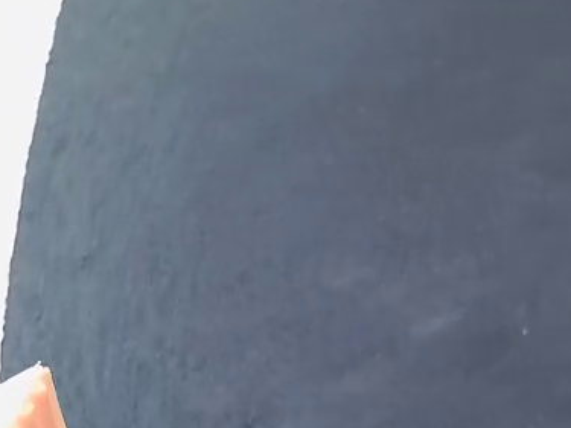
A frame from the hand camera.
1. Point to a dark mat, then give the depth in cm.
(440, 101), 41.8 cm
2. From the camera, how far is the point at (54, 183)? I need it in cm. Tell me briefly.
Its depth is about 44.8 cm.
